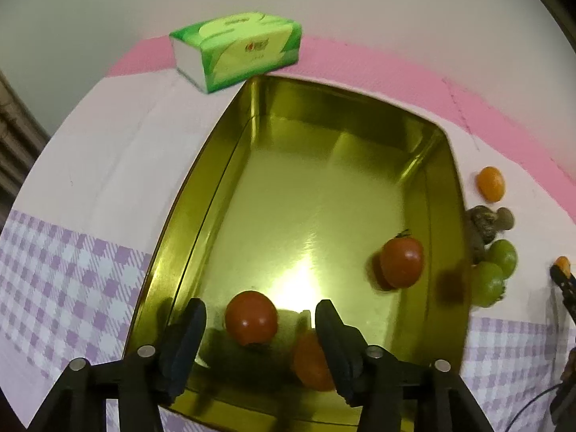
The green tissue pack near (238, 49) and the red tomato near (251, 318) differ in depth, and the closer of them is the red tomato.
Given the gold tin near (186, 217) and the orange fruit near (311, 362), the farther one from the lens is the gold tin.
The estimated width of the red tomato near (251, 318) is 3cm.
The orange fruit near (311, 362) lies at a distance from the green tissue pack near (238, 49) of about 28cm.
